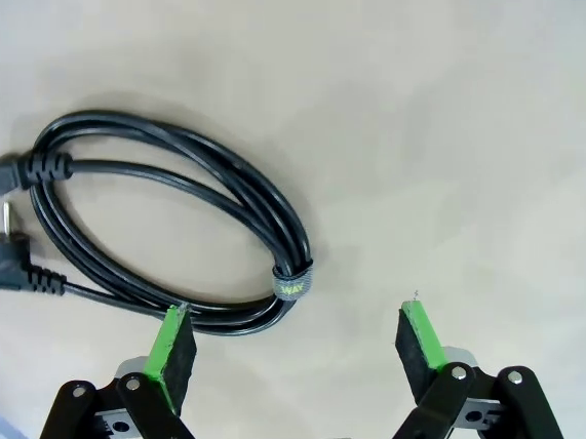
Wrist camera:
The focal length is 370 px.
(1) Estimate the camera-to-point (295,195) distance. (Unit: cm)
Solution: 17.2 centimeters.
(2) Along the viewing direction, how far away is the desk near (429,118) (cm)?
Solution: 15.6 centimeters.
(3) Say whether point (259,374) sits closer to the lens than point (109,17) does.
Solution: No.
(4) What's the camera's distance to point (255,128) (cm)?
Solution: 15.8 centimeters.
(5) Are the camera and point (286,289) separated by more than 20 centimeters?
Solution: No.
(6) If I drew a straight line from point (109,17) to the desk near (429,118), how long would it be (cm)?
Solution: 15.1 centimeters.
